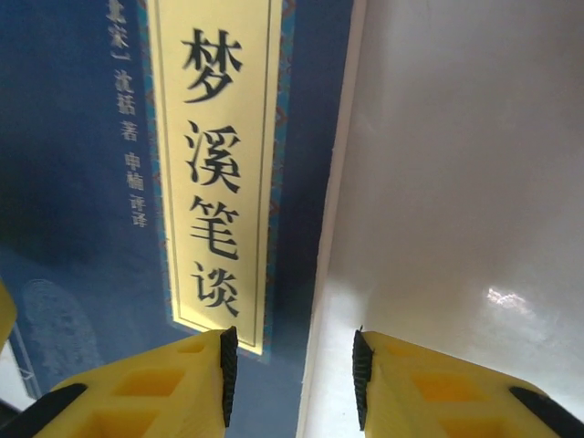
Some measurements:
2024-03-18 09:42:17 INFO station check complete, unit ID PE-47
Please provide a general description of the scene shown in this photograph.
A dark blue item resembling a book cover, bearing Chinese characters on a pale yellow panel, lies on the left. A smooth, pale grey surface with a bright reflection occupies the right side. Two yellow gripper fingers with black tips are visible along the lower edge.
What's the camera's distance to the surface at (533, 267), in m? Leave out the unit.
0.077
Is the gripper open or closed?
It is open.
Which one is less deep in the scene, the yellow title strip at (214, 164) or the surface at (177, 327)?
yellow title strip at (214, 164)
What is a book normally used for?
A book is normally used for reading.
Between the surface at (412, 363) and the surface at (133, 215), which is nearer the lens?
surface at (412, 363)
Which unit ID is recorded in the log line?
PE-47
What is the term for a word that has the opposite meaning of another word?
A word with the opposite meaning of another is called an antonym.
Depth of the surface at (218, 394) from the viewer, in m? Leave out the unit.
0.077
